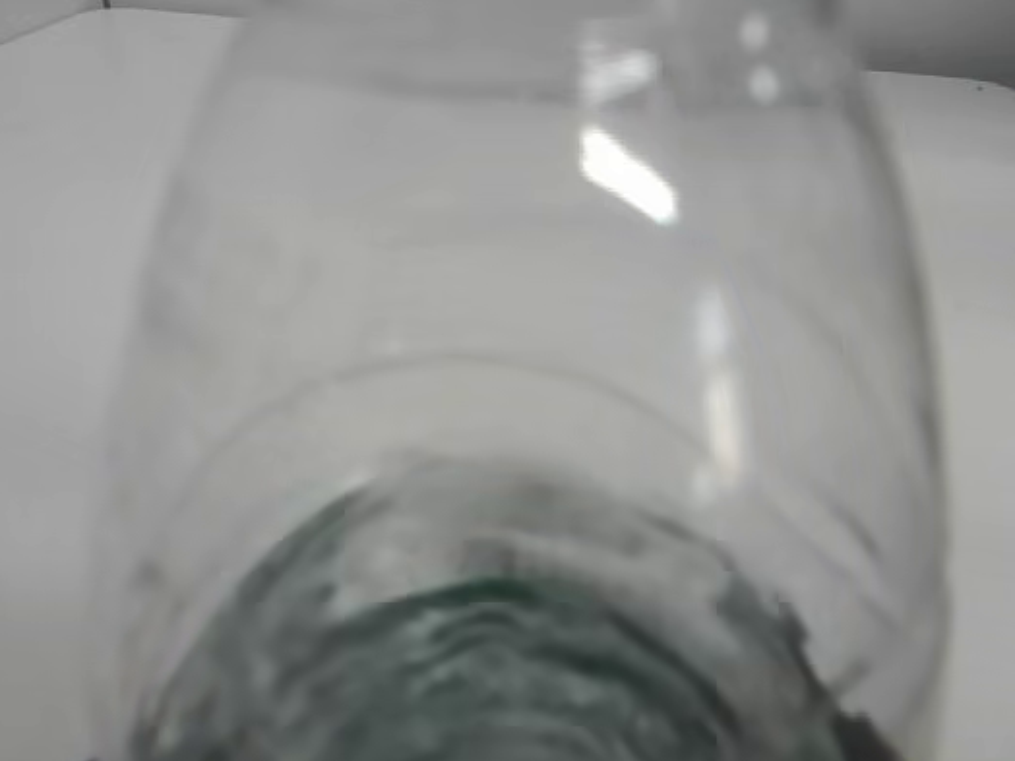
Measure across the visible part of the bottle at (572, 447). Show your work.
Actual size ≈ 21.9 cm
Edges: (111, 447), (938, 447)
Size in the image = 938 − 111 = 827 px
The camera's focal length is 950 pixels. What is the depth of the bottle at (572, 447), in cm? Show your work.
Distance from the camera = focal length × actual size ÷ size in the image = 950 × 21.9 ÷ 827 = 25.2 cm
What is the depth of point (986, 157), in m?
0.428
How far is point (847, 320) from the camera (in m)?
0.305
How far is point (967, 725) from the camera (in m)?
0.185
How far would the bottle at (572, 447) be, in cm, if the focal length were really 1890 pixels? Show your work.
Distance from the camera = focal length × actual size ÷ size in the image = 1890 × 21.9 ÷ 827 = 50.0 cm
